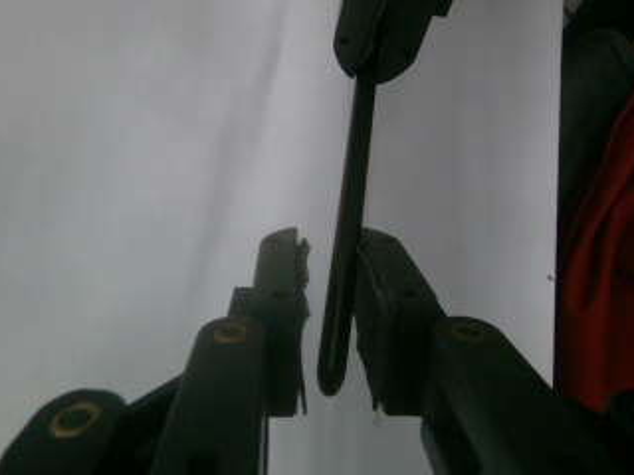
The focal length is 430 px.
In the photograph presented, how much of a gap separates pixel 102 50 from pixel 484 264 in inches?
6.94

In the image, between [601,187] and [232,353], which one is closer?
[232,353]

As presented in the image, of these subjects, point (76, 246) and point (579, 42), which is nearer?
point (76, 246)

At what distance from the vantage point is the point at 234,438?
51 millimetres

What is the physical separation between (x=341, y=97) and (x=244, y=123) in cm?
4.3

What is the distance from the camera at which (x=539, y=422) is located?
0.055m

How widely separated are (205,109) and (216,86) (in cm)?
1.2

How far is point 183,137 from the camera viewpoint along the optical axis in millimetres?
165

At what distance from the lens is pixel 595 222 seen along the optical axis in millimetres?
229

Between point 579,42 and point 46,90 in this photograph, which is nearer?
point 46,90

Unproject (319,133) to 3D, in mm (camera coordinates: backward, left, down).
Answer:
(-176, -1, -42)

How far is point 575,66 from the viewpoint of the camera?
10.72 inches

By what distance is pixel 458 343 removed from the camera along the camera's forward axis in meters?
0.070

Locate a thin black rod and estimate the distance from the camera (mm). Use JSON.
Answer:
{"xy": [347, 246], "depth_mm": 99}

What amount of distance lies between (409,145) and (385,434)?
112 mm

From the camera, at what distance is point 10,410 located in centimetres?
13.1

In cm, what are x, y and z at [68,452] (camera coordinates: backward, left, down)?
(-4.9, 3.0, 2.6)

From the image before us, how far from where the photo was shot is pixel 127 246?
15.1 centimetres
